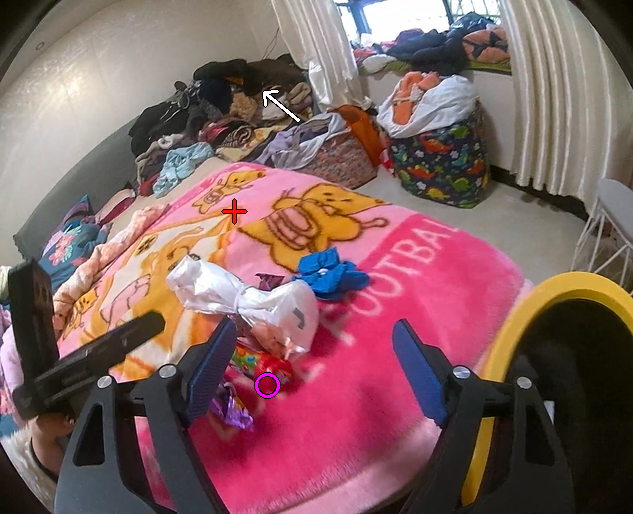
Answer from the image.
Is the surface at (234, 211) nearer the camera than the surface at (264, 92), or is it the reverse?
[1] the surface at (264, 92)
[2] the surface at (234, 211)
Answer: [2]
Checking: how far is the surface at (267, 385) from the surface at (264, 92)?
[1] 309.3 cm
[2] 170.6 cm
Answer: [2]
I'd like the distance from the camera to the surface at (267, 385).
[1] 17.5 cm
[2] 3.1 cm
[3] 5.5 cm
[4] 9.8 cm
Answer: [1]
